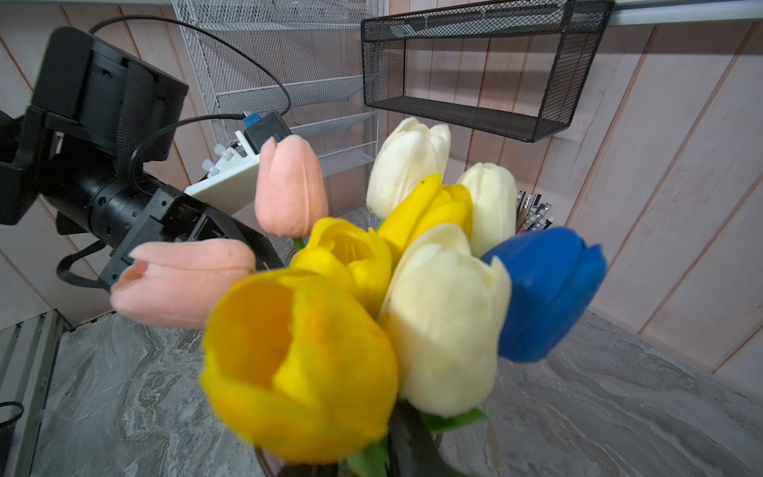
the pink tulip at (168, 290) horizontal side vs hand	Left
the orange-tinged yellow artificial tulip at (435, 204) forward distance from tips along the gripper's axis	1 in
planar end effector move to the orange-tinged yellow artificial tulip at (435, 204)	1 in right, then 2 in up
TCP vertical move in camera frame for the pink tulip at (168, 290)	Up
